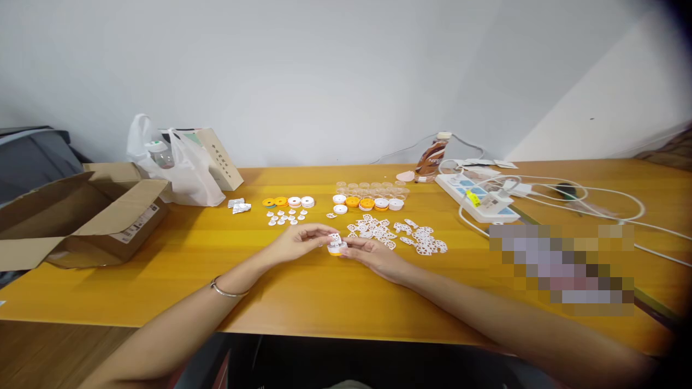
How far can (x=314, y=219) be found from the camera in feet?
1.320

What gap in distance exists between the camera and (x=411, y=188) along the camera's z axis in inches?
21.43

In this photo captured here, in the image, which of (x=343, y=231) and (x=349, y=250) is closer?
(x=349, y=250)

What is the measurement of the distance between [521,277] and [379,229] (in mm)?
208

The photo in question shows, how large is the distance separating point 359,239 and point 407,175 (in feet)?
1.233

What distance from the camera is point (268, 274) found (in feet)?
0.914

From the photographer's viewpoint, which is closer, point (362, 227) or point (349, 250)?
point (349, 250)

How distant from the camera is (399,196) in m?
0.494

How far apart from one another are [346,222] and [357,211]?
0.179ft

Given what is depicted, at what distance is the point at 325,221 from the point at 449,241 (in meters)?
0.250

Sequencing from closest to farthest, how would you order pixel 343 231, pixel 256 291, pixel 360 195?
pixel 256 291
pixel 343 231
pixel 360 195

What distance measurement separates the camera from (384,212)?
17.26 inches

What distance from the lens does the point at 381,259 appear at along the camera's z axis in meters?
0.264

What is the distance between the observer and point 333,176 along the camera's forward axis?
1.908 ft

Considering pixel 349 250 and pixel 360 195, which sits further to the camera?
pixel 360 195

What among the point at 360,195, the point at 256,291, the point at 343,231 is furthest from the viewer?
the point at 360,195

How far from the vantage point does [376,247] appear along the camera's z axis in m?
0.287

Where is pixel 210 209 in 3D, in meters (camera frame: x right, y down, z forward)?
(-0.366, 0.056, 0.411)

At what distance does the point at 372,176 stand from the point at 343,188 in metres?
0.150

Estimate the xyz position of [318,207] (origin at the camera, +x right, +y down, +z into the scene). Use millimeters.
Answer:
(-73, 46, 444)

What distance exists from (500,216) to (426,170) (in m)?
0.250

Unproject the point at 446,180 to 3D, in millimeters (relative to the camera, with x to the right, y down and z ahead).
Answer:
(272, -52, 531)

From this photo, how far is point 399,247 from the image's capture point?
0.353 metres
